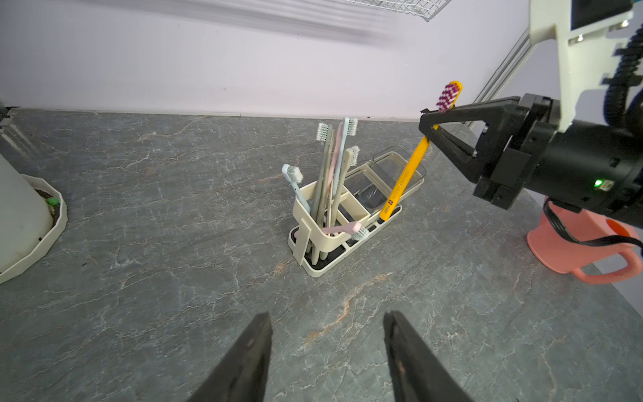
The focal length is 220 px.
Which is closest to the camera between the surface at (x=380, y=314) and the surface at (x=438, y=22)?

surface at (x=380, y=314)

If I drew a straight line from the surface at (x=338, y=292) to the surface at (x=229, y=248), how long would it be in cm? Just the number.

17.6

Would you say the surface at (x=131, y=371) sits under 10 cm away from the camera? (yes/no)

No

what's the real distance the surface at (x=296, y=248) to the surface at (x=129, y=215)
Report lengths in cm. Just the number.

25.6

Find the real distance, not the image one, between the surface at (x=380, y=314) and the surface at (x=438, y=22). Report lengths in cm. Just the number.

61.7

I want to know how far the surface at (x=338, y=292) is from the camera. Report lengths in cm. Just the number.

34.0

